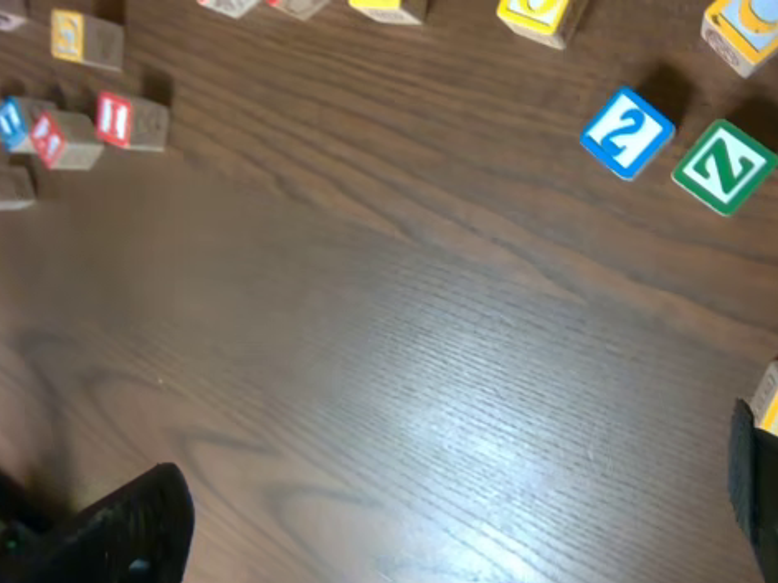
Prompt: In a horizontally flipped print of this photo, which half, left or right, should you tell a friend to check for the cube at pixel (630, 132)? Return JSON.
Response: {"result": "left"}

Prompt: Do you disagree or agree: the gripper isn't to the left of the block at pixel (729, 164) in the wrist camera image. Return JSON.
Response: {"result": "disagree"}

